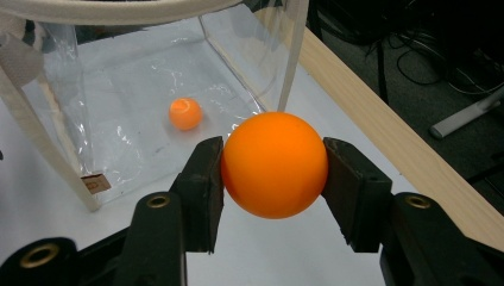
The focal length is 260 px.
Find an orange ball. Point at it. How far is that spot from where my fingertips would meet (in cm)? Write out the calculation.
Where the fingertips would meet: at (272, 157), depth ≈ 11.2 cm
Orange ball: at (184, 113), depth ≈ 30.5 cm
Ahead = object depth − fingertip depth = 30.5 − 11.2 = 19.3 cm
Right of the fingertips ≈ -8.8 cm
Down from the fingertips ≈ -4.0 cm
Total distance = √(ahead² + right² + down²) = √(19.3² + (-8.8)² + (-4.0)²) = 21.6 cm
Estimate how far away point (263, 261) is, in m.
0.264
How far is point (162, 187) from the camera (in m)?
0.293
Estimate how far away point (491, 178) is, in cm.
112.0
